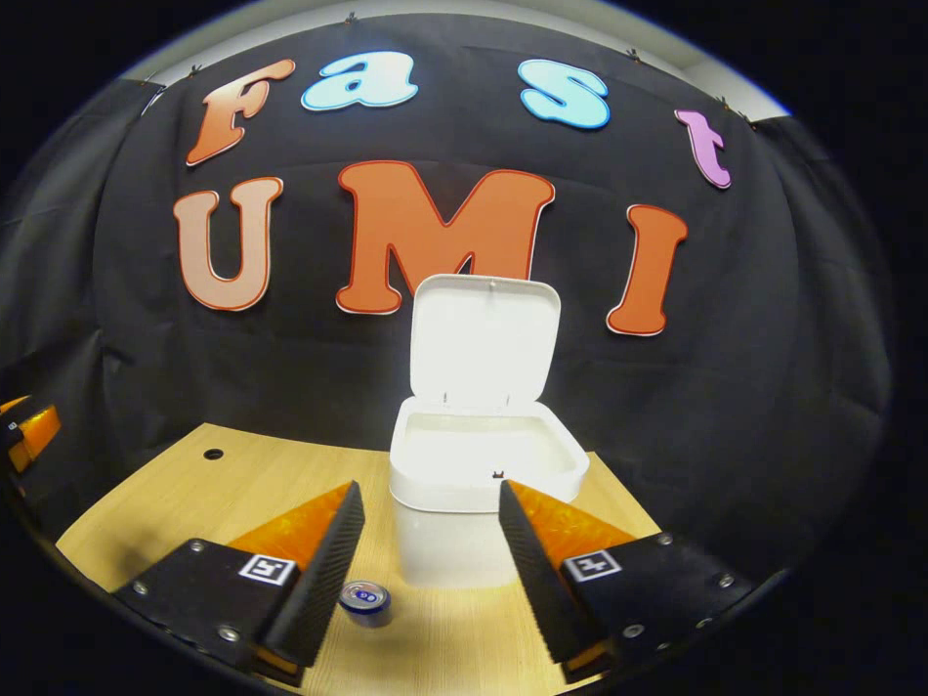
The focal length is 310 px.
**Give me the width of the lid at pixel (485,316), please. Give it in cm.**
19.5

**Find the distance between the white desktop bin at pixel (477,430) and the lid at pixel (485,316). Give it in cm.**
18.3

